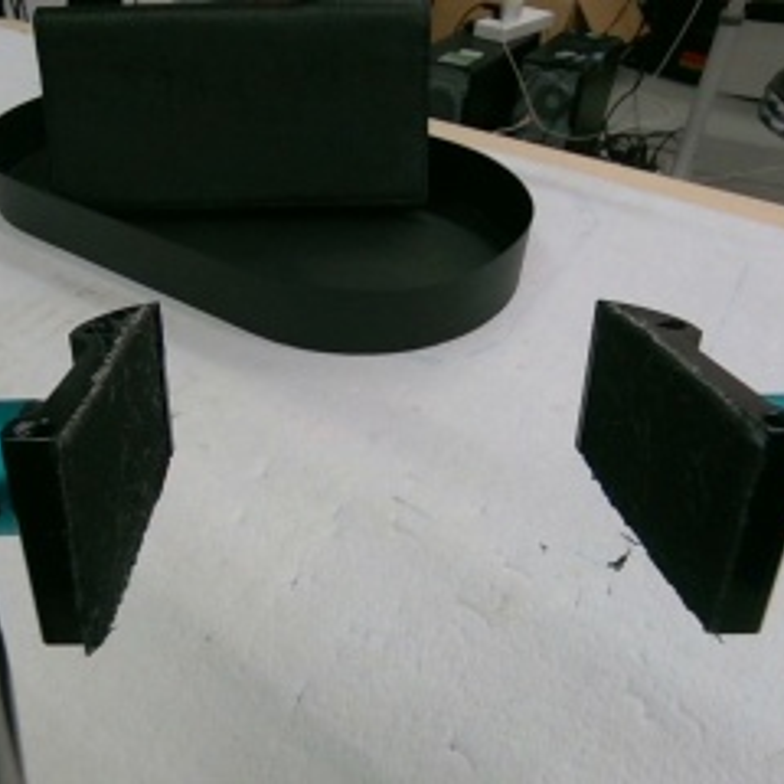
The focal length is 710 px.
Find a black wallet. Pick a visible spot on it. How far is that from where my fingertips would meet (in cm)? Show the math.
Where the fingertips would meet: pixel (375, 445), depth ~ 11.2 cm
Black wallet: pixel (230, 106), depth ~ 33.8 cm
Forward = object depth - fingertip depth = 33.8 - 11.2 = 22.6 cm
Right of the fingertips ~ -5.1 cm
Down from the fingertips ~ -14.5 cm
Distance = sqrt(forward**2 + right**2 + down**2) = sqrt(22.6**2 + (-5.1)**2 + (-14.5)**2) = 27.3 cm
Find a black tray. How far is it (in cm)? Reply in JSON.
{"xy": [364, 262], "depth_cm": 32.6}
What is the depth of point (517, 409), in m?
0.252
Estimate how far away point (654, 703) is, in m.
0.171
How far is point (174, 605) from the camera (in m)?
0.192
